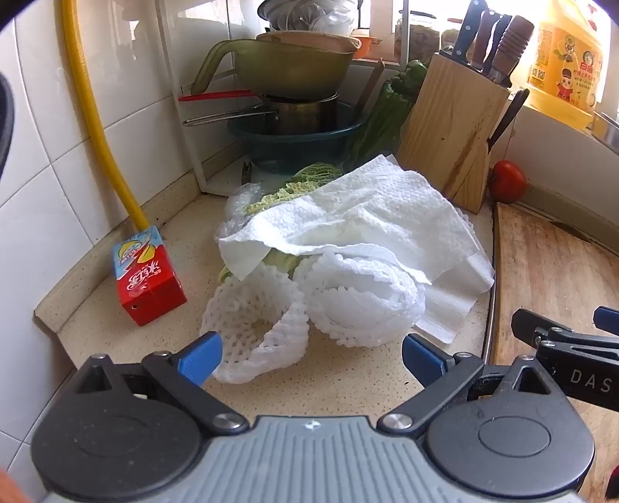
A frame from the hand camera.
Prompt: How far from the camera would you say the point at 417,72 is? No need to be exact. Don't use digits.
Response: Thirteen inches

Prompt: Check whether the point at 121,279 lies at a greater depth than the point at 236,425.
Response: Yes

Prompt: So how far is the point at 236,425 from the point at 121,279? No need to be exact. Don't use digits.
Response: Eleven inches

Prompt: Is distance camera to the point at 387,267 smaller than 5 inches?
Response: No

